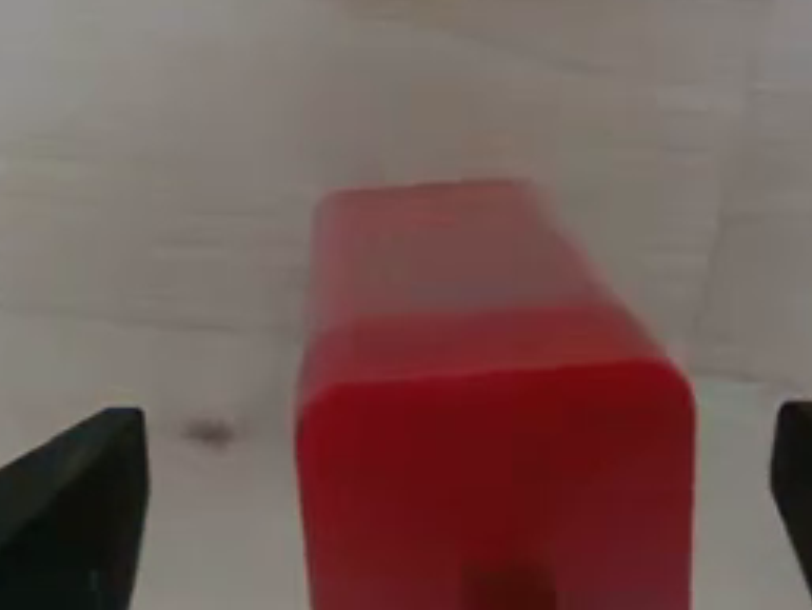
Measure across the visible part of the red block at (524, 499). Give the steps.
Real size ≈ 2.6 cm
Edge pixels: (301, 499), (693, 499)
Apparent size = 693 - 301 = 392 px
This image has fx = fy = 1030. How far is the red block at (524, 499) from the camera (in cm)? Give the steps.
Depth = focal length * real size / apparent size = 1030 * 2.6 / 392 = 6.8 cm
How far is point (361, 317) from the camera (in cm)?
7.9
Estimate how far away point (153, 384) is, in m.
0.131
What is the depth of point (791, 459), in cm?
10.3
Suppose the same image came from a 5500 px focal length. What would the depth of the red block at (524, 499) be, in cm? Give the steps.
Depth = focal length * real size / apparent size = 5500 * 2.6 / 392 = 36.5 cm
